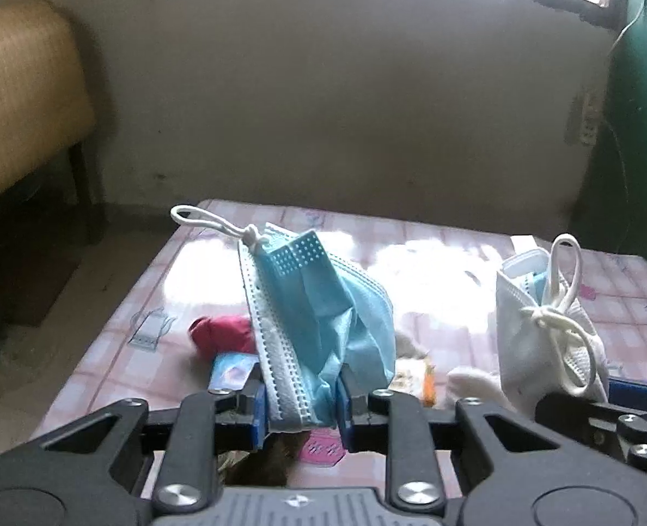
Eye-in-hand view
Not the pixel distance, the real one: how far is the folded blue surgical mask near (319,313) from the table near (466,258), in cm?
50.0 centimeters
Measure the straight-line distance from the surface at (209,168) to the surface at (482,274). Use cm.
96.8 centimeters
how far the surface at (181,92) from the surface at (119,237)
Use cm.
52.1 centimeters
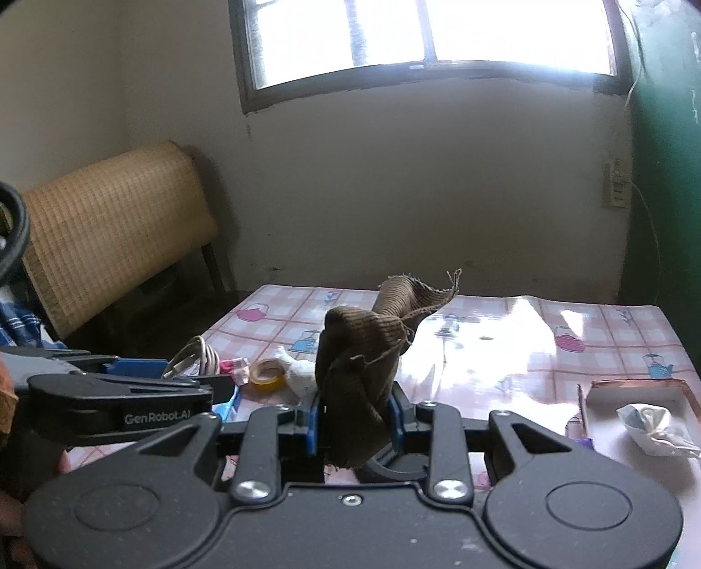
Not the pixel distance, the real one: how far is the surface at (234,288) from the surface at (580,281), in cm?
151.2 centimeters
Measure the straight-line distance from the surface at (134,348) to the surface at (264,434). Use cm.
132.9 centimeters
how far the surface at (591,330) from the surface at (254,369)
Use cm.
56.7 centimeters
